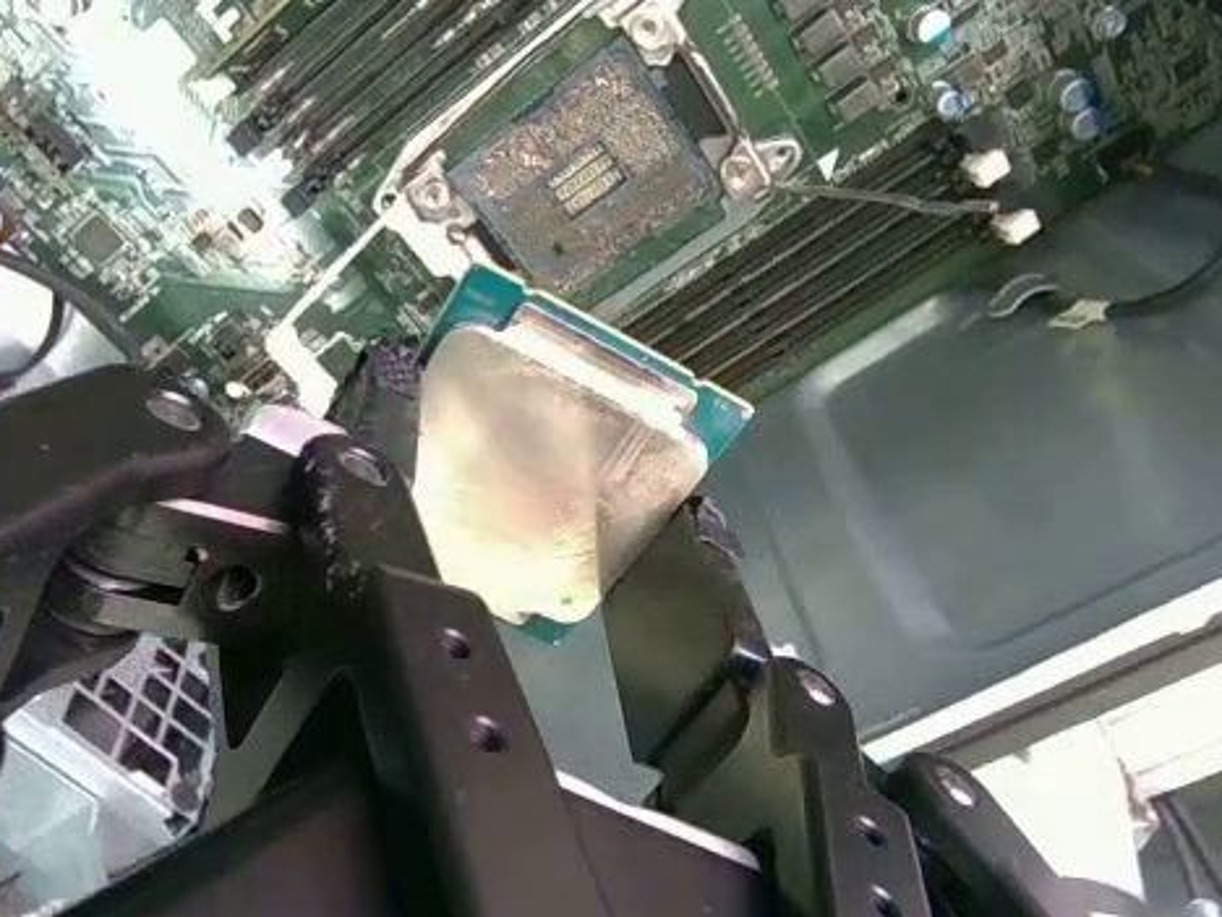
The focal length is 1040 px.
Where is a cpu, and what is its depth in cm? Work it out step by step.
Position in the image: (549, 476)
Edge pixels: (418, 394), (659, 530)
Size in pixels = sqrt((659 - 418)**2 + (530 - 394)**2) = 277 px
Actual size ~ 4.1 cm
Distance from the camera = focal length * actual size / size in pixels = 1040 * 4.1 / 277 = 15.4 cm
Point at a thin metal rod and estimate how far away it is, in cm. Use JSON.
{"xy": [907, 202], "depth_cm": 28.5}
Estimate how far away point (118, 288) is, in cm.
30.9
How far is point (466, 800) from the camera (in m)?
0.070
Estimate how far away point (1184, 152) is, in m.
0.270
